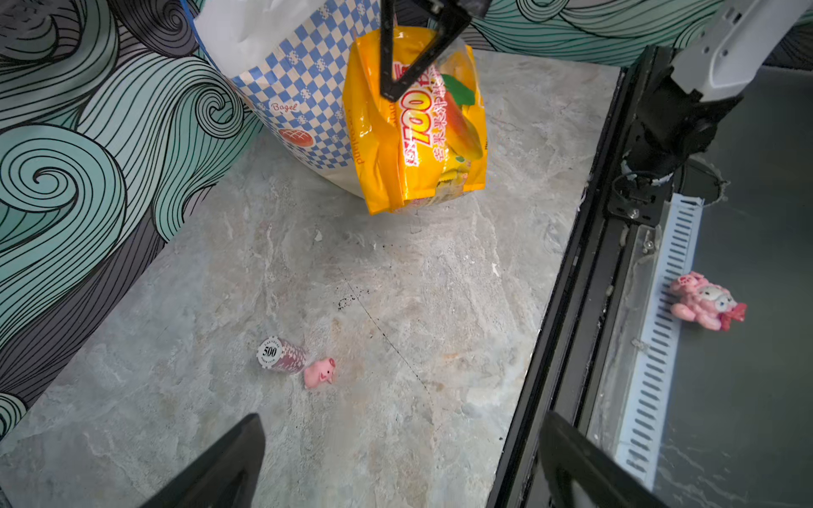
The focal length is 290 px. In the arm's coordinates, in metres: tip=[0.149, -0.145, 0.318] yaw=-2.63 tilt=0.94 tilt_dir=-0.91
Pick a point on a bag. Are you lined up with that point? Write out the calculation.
Bag: pixel (283, 66)
Going straight down, the gripper lands at: (446, 415)
Offset right in the image: about -0.150 m
Offset up in the image: about 0.342 m
Image right, in the arm's axes = (cos(yaw), sin(yaw)) = (cos(-2.63), sin(-2.63)) = (-0.872, -0.490)
Image up, in the arm's axes = (-sin(yaw), cos(yaw)) = (0.490, -0.872)
Move = offset right * image right + offset up * image up = -0.150 * (-0.872, -0.490) + 0.342 * (0.490, -0.872) = (0.298, -0.225) m
Goal = tip + move = (0.149, -0.145) + (0.298, -0.225) = (0.447, -0.370) m
Distance to move = sqrt(0.298^2 + (-0.225)^2) = 0.373 m
Lined up (within 0.02 m)? 0.373 >= 0.02, so no
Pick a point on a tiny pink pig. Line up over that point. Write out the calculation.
Tiny pink pig: pixel (320, 373)
Going straight down, the gripper lands at: (446, 415)
Offset right in the image: about -0.168 m
Offset up in the image: about 0.050 m
Image right, in the arm's axes = (cos(yaw), sin(yaw)) = (cos(-2.63), sin(-2.63)) = (-0.872, -0.490)
Image up, in the arm's axes = (-sin(yaw), cos(yaw)) = (0.490, -0.872)
Move = offset right * image right + offset up * image up = -0.168 * (-0.872, -0.490) + 0.050 * (0.490, -0.872) = (0.171, 0.039) m
Goal = tip + move = (0.149, -0.145) + (0.171, 0.039) = (0.320, -0.106) m
Distance to move = sqrt(0.171^2 + 0.039^2) = 0.175 m
Already lined up (within 0.02 m)? 0.175 >= 0.02, so no
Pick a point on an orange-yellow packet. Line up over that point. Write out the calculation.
Orange-yellow packet: pixel (419, 143)
Going straight down, the gripper lands at: (446, 415)
Offset right in the image: about 0.005 m, after correcting for the viewing angle (in raw pixels, the point is left of the landing spot)
Offset up in the image: about 0.190 m
Image right, in the arm's axes = (cos(yaw), sin(yaw)) = (cos(-2.63), sin(-2.63)) = (-0.872, -0.490)
Image up, in the arm's axes = (-sin(yaw), cos(yaw)) = (0.490, -0.872)
Move = offset right * image right + offset up * image up = 0.005 * (-0.872, -0.490) + 0.190 * (0.490, -0.872) = (0.089, -0.168) m
Goal = tip + move = (0.149, -0.145) + (0.089, -0.168) = (0.238, -0.313) m
Distance to move = sqrt(0.089^2 + (-0.168)^2) = 0.190 m
Already lined up (within 0.02 m)? 0.190 >= 0.02, so no
